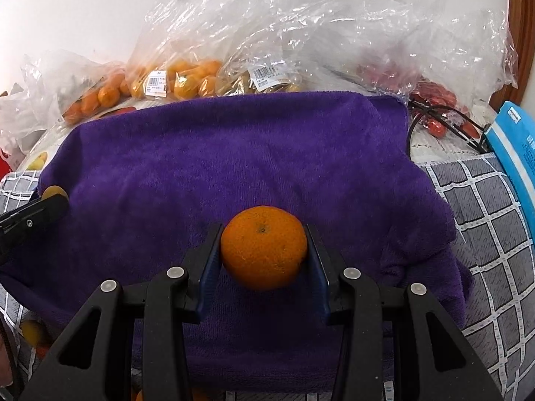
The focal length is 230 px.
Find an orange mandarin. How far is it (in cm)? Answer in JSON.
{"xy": [263, 247], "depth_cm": 9.1}
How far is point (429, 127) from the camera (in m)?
0.198
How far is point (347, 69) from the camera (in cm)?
21.1
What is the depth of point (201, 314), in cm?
6.4
